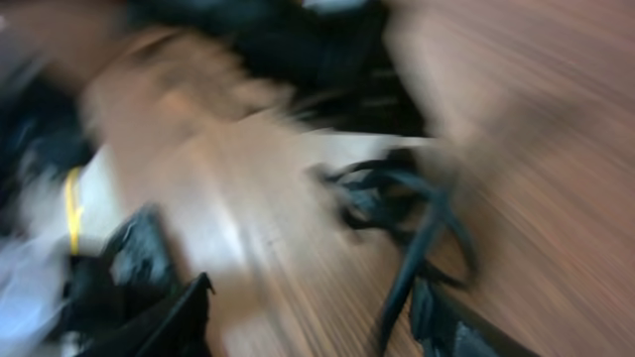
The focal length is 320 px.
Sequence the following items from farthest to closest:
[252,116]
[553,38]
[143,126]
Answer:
[143,126], [252,116], [553,38]

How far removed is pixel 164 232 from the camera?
46.4 centimetres

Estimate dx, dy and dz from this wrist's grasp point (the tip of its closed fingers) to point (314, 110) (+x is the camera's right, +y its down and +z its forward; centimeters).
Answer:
(0.0, -7.6, 10.5)

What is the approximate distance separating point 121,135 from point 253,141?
0.957 ft

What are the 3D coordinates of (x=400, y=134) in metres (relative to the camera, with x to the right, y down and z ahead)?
(0.059, -0.030, 0.219)

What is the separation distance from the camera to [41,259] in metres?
0.27

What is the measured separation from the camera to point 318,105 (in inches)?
7.58

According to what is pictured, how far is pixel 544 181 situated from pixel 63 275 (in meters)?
0.45

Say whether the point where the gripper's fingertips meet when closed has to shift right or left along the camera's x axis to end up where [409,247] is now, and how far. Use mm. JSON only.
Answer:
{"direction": "right", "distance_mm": 100}

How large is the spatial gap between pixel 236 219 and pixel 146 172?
8.17 inches

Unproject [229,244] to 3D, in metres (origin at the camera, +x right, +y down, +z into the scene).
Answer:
(-0.110, 0.087, 0.419)

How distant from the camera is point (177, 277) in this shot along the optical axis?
1.374ft

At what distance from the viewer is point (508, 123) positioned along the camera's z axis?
343mm

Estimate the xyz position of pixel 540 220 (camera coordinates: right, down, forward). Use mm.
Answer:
(214, 41, 302)

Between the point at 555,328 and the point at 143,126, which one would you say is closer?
the point at 555,328

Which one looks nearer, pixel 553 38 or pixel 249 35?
pixel 249 35

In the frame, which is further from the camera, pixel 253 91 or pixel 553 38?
pixel 253 91

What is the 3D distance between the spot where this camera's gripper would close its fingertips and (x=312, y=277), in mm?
280

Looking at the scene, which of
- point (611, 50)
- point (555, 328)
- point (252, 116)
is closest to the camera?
point (555, 328)

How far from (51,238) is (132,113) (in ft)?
0.88

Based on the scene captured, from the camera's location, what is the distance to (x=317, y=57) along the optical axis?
172 mm

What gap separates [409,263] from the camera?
332 millimetres

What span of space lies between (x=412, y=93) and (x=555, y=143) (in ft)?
0.69

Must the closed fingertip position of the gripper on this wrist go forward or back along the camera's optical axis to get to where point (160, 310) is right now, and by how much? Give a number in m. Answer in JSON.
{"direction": "back", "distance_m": 0.023}

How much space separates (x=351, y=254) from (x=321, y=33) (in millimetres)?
250

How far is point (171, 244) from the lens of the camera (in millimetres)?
454

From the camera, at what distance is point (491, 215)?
12.54 inches
